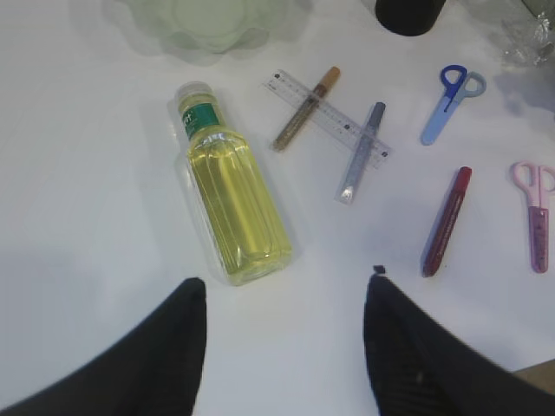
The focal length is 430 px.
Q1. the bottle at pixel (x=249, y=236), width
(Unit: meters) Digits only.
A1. 0.057

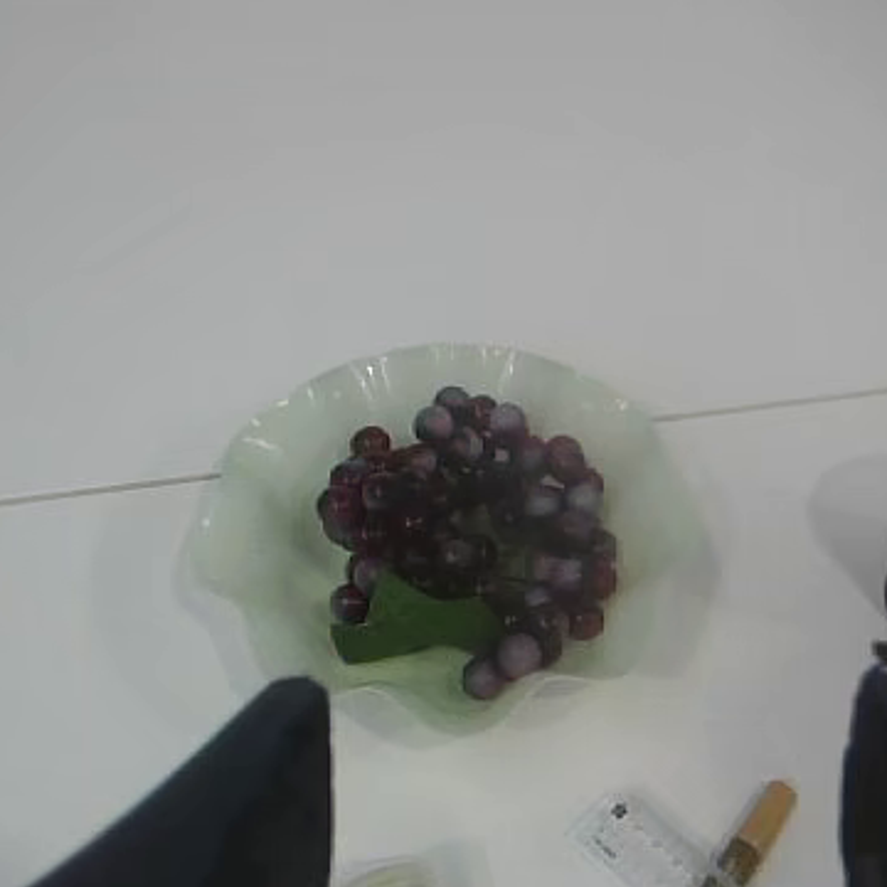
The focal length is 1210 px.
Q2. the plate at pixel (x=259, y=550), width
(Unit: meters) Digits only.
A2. 0.207

